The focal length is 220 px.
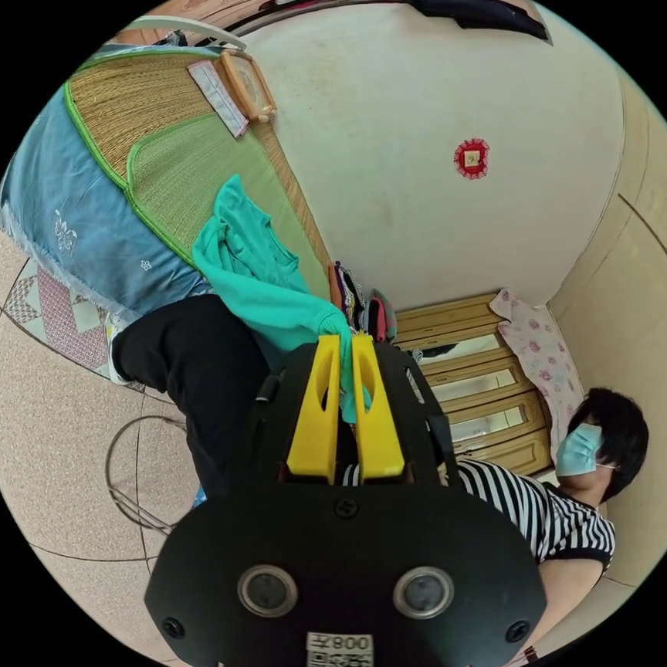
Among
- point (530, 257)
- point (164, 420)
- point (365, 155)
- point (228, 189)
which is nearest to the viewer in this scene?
point (228, 189)

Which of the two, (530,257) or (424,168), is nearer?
(424,168)

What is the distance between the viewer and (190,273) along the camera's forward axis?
487mm

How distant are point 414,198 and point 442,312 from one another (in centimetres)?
171.7

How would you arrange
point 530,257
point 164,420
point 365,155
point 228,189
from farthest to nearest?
point 530,257 > point 365,155 > point 164,420 > point 228,189

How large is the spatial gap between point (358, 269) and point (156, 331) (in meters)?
2.195

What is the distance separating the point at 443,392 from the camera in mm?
2377

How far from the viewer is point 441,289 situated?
8.844 feet

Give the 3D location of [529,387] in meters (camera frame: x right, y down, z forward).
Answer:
(2.465, 0.652, 1.974)

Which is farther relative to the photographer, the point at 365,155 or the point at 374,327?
the point at 374,327

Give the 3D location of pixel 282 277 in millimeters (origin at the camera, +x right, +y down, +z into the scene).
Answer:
(-236, -257, 965)

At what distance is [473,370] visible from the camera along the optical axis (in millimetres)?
2350

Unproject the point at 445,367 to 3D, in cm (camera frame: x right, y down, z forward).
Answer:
(140.8, 42.6, 249.4)

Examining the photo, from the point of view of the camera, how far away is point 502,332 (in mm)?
2345

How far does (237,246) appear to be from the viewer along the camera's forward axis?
0.638 meters

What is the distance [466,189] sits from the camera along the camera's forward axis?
1.456 metres

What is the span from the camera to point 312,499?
4.8 centimetres

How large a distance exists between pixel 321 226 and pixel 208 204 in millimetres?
1480

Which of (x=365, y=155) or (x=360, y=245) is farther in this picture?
(x=360, y=245)

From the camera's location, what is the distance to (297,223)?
1.370 meters

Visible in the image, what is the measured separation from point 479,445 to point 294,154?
3310mm

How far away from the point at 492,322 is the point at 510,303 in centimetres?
46.0

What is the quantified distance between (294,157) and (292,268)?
97.8cm
